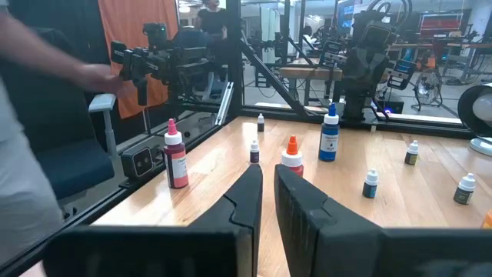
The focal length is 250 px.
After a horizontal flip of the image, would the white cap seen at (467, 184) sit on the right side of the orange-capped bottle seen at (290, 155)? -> no
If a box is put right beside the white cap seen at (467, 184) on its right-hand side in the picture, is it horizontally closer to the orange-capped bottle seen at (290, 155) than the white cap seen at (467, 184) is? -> no
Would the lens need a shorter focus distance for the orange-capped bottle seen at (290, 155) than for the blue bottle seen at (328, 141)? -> yes
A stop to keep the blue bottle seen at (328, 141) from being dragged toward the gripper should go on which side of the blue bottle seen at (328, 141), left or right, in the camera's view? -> left
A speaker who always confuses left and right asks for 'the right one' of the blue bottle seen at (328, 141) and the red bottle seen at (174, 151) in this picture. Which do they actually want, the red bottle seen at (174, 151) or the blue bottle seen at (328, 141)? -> the red bottle
